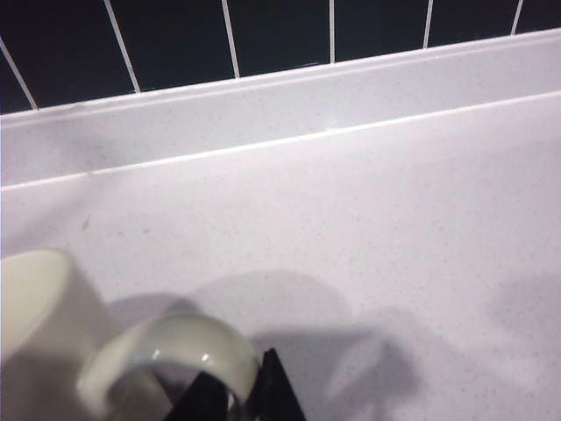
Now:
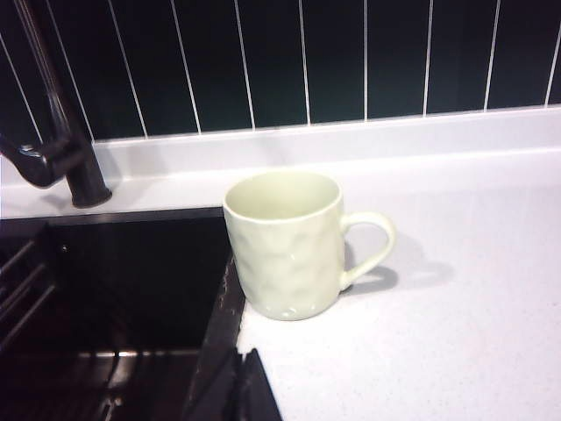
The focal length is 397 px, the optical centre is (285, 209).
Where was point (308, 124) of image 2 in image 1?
[137, 93]
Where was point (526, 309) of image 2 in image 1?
out of view
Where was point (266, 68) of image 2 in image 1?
out of view
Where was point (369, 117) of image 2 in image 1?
[243, 74]
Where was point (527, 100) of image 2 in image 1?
[486, 29]
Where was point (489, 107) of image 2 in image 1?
[431, 44]
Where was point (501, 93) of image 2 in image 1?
[450, 20]
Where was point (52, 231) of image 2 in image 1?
out of view
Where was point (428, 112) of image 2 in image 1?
[338, 60]
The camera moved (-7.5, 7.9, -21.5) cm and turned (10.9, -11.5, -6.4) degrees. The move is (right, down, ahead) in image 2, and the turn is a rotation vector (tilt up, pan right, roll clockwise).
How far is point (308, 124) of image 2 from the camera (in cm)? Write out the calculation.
Match in image 1: (137, 93)
Lens distortion: small
With the camera's turn undone = (137, 93) rotated by (-10.9, 11.5, 6.4) degrees = (235, 165)
Disparity in x = 235 - 308 = -73 px
Pixels from centre = 235 - 285 = -50 px
Depth = (focal length * move right - pixels from centre * move ahead) / disparity = (397 * (-7.5) - (-50) * (-21.5)) / (-73) = (-2977.5 - 1075) / (-73) = -4052.5 / (-73) = 55.5 cm
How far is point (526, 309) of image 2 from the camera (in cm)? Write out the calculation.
Match in image 1: out of view, so can't triangulate
Estimated depth ~ 29.2 cm
